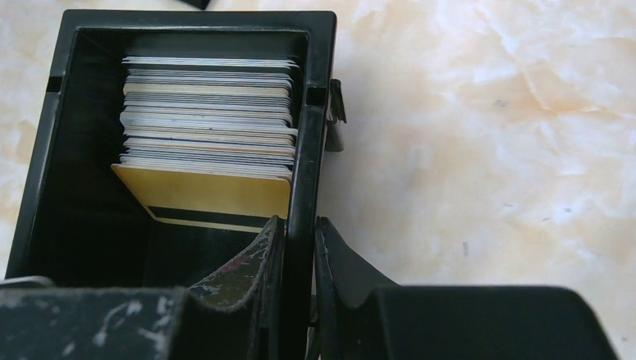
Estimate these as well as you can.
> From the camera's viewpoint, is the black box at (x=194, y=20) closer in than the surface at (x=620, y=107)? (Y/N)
Y
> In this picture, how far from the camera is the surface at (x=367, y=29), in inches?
8
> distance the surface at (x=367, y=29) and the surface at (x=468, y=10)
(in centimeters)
6
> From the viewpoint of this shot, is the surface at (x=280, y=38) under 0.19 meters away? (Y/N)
Y
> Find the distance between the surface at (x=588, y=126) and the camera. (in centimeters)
19
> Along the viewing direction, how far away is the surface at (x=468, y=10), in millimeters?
207
